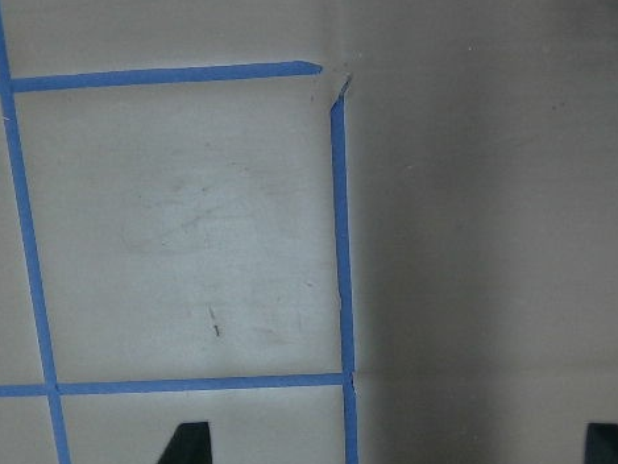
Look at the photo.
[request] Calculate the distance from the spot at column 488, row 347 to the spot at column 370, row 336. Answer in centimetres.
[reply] 9.1
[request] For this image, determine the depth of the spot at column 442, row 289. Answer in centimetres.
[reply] 46.3
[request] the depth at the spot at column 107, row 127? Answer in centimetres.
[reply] 45.5
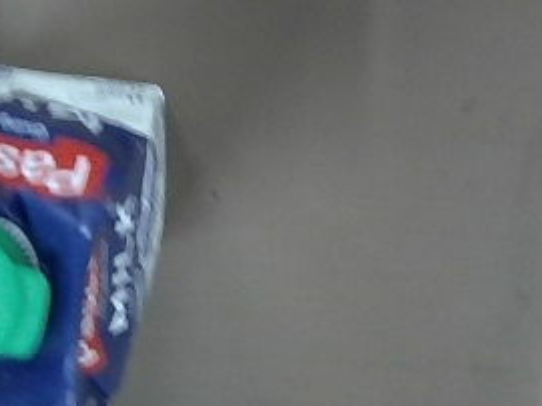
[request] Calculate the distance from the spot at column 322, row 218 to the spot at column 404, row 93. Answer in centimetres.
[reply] 5.8
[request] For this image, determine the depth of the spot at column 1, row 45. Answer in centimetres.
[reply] 34.8
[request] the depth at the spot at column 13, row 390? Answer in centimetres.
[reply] 19.0
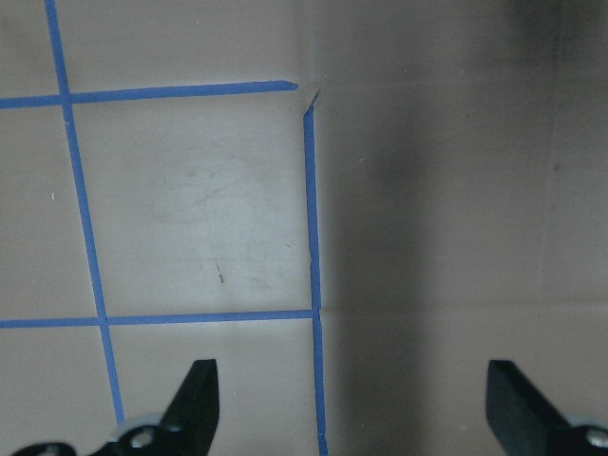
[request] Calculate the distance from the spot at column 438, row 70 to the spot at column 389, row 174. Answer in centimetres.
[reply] 10.7
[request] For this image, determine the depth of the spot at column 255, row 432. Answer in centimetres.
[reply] 52.7
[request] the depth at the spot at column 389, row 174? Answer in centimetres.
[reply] 44.6
